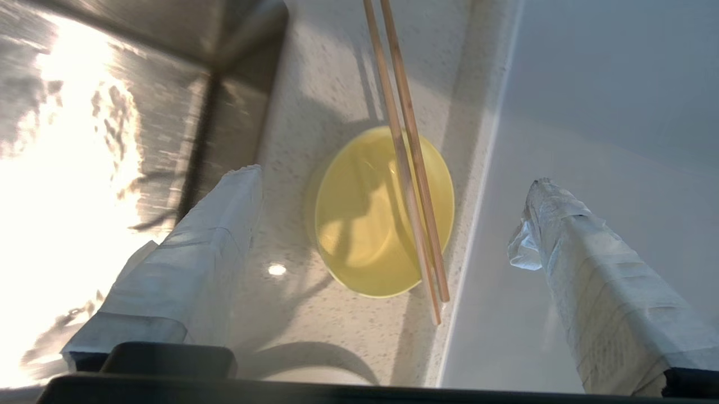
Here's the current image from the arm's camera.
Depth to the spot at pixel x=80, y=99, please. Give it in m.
0.388 m.

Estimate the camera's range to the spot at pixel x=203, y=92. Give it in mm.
447 mm.

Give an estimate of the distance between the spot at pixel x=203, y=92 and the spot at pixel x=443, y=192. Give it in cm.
32.4 cm.

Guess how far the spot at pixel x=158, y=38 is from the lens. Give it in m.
0.393 m.

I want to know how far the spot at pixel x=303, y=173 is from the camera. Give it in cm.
28.8 cm.

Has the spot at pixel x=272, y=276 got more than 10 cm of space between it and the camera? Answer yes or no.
Yes.

